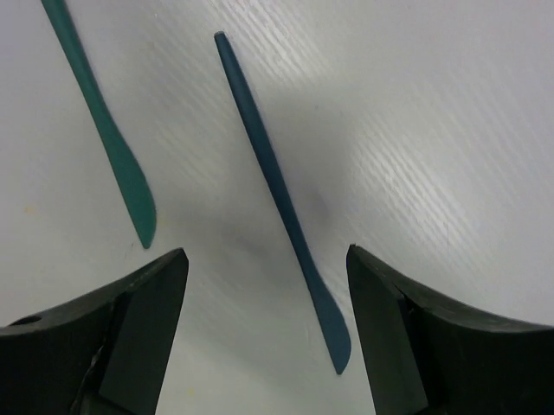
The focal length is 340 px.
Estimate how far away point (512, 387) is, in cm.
4.9
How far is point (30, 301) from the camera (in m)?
0.192
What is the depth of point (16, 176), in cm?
16.9
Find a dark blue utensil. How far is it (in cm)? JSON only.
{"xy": [275, 185], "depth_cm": 16.2}
